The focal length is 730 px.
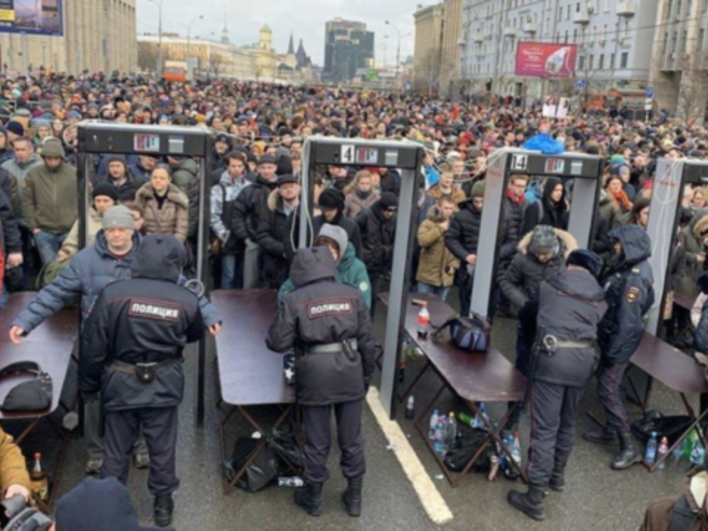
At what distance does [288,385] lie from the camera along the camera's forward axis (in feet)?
17.1

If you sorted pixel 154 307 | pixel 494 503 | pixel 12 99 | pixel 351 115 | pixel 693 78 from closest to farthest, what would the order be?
pixel 154 307, pixel 494 503, pixel 12 99, pixel 351 115, pixel 693 78

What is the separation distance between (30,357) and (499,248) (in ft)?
13.0

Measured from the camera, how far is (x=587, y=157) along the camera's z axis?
6.66m

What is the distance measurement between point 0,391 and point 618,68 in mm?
64924

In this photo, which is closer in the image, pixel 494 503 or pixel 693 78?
pixel 494 503

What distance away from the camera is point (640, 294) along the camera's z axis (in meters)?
5.62

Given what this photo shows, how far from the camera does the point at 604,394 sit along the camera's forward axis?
230 inches

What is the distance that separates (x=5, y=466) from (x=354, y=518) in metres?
2.31

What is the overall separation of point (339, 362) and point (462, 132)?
1687 centimetres

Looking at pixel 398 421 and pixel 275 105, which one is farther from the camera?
pixel 275 105

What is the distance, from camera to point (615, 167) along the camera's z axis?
1104cm

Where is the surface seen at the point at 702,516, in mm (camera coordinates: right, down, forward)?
(1201, 866, 2450)

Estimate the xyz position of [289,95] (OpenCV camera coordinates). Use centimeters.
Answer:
(-348, -928, 3984)

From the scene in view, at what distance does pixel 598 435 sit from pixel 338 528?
102 inches

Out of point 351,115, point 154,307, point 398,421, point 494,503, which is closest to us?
point 154,307

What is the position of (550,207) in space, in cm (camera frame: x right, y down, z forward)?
(242, -72, 883)

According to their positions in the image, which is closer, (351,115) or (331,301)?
(331,301)

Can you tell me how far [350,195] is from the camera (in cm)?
940

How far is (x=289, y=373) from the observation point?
521cm

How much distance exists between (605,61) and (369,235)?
63.4 metres

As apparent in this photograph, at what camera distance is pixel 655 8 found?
59498mm

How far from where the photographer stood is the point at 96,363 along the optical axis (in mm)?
4436
